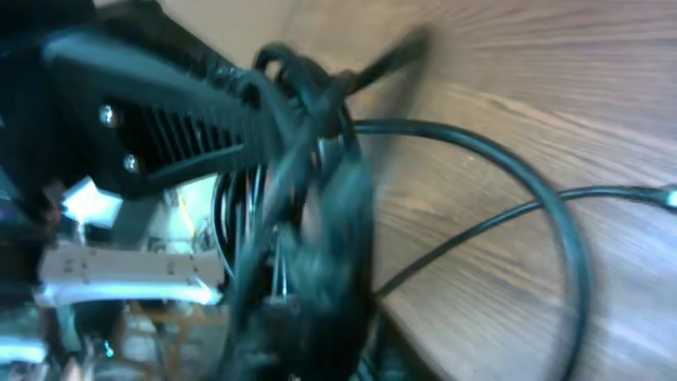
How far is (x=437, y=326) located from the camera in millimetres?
408

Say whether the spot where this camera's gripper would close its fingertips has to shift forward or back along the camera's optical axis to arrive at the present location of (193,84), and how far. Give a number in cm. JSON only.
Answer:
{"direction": "forward", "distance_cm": 1.8}

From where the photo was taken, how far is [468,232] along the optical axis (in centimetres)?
41.4

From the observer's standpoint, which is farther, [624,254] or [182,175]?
[624,254]

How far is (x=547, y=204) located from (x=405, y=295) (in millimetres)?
202

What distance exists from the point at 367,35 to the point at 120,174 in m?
0.629

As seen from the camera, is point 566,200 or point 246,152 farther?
point 566,200

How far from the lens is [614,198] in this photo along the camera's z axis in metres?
0.321

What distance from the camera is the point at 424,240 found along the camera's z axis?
45.3 centimetres

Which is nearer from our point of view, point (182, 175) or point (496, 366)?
point (182, 175)

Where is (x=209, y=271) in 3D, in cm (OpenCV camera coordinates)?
(-16.7, 11.1, 45.6)

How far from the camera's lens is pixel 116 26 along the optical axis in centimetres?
12.2

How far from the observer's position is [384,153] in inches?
21.65

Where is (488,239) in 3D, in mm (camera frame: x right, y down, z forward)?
(176, 59, 395)

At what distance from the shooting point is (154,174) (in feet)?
0.443

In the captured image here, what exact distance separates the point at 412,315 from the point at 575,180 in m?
0.242

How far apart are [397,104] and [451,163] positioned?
155 millimetres

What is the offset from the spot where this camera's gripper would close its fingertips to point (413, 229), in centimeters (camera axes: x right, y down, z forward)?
(10.6, 2.1, 37.6)

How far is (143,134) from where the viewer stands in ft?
0.411

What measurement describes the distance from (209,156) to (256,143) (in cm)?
1.9

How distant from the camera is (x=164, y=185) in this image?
0.137 meters

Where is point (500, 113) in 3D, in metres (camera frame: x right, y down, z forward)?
(0.207, -0.093, 0.426)

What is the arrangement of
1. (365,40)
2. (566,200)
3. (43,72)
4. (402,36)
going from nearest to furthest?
(43,72)
(566,200)
(402,36)
(365,40)

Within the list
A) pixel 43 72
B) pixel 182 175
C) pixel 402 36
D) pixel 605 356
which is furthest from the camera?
pixel 402 36

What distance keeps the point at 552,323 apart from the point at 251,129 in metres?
0.351

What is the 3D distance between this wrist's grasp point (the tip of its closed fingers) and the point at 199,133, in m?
0.078

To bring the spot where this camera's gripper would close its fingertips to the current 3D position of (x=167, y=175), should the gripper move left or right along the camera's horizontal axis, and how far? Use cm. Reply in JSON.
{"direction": "left", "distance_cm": 6.6}
